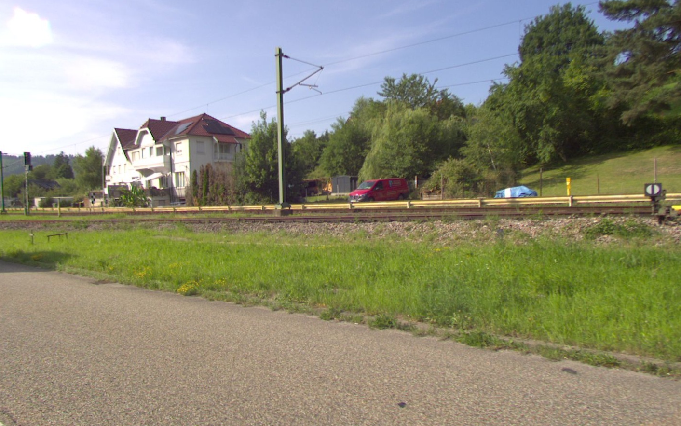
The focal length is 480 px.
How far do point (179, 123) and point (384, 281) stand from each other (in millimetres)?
65434

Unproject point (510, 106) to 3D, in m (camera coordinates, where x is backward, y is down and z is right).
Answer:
(-41.19, -8.57, 13.96)

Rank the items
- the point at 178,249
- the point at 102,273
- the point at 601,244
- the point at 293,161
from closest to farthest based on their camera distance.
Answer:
the point at 601,244 → the point at 102,273 → the point at 178,249 → the point at 293,161

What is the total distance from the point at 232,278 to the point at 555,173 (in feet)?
125

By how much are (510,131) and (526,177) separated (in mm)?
7200

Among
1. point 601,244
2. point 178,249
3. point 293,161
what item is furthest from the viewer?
point 293,161

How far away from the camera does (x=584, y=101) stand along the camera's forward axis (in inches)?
1724

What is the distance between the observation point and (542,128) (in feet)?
132

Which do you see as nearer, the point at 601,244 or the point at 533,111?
the point at 601,244

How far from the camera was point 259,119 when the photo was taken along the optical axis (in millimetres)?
40802

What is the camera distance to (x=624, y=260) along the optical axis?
320 inches

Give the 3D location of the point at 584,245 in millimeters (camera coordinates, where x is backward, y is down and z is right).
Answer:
(-10865, 674, 5225)

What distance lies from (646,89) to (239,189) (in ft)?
103

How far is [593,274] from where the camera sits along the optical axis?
22.7 feet

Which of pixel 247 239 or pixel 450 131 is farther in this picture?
pixel 450 131

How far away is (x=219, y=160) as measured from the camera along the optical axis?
59.2 meters

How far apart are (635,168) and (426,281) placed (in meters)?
35.7

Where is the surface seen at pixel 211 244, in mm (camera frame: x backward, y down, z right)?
(-13870, 908, -3811)

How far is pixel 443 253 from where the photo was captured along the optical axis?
10.4m

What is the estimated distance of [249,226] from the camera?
17851mm

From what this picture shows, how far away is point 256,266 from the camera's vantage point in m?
9.83

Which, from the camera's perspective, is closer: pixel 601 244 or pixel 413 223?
pixel 601 244

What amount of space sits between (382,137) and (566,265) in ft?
123
